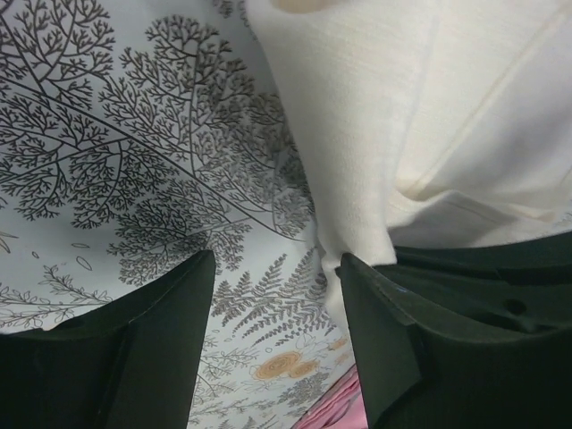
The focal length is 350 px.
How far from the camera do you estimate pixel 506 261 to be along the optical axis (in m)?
0.17

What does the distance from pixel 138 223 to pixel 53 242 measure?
1.13 inches

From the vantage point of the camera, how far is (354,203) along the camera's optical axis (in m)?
0.14

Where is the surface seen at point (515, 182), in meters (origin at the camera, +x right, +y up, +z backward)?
(0.150, 0.022, -0.220)

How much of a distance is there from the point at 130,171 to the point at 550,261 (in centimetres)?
19.2

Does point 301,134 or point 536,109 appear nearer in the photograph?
point 301,134

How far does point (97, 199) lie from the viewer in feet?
0.38

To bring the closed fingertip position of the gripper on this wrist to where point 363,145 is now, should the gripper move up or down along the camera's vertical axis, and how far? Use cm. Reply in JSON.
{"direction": "up", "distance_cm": 4.2}

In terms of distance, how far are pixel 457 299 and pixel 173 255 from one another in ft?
0.43

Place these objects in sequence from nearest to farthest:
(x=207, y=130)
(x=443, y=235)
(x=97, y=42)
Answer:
(x=97, y=42) → (x=207, y=130) → (x=443, y=235)

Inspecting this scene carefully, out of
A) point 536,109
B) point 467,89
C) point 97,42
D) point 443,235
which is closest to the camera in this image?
point 97,42

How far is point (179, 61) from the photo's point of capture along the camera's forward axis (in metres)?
0.10

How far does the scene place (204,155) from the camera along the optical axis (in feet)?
0.40

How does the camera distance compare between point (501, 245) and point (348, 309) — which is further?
point (501, 245)

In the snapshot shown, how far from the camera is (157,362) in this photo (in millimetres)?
84

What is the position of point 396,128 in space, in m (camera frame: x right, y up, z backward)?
(0.039, 0.030, -0.117)

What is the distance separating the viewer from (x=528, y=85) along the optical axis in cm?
15.6

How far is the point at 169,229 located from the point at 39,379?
93mm

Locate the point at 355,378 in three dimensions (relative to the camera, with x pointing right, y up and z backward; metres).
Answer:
(0.082, -0.174, -0.376)

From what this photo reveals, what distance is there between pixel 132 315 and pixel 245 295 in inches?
4.48

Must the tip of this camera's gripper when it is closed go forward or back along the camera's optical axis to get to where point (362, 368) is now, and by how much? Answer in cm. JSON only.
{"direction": "back", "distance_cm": 4.0}

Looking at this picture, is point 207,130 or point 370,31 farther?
point 207,130

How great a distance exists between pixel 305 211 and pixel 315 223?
12 millimetres

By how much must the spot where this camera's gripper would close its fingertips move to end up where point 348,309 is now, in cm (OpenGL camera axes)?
(2.7, -1.6, 1.8)

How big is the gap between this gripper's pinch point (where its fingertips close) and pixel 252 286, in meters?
0.04

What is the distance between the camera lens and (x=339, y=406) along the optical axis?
17.03 inches

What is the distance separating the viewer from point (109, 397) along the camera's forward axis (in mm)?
62
